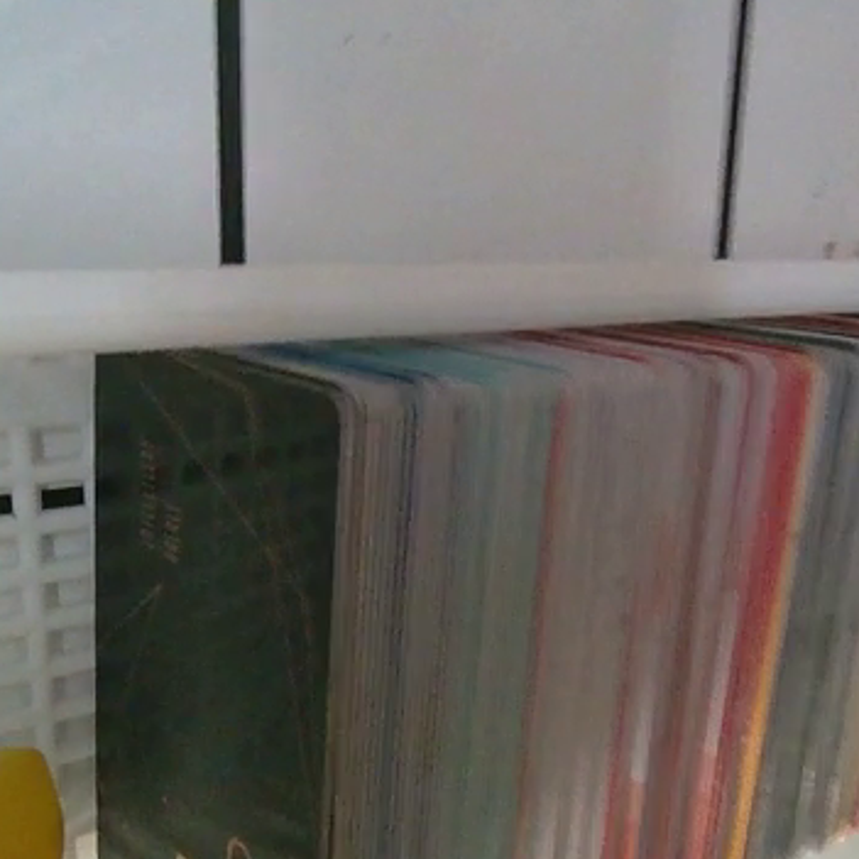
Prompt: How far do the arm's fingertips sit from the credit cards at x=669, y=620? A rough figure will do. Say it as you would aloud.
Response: four centimetres

